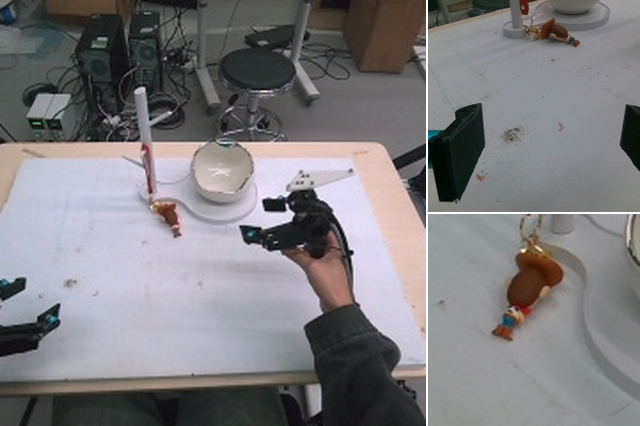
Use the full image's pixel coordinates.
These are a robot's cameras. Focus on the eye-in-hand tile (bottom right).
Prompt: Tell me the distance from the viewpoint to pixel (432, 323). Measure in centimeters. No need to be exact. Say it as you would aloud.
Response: Thirty-one centimetres

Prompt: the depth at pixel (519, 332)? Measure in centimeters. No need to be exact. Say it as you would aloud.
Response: Thirty centimetres

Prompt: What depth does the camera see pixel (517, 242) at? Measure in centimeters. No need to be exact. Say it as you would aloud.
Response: Thirty-eight centimetres

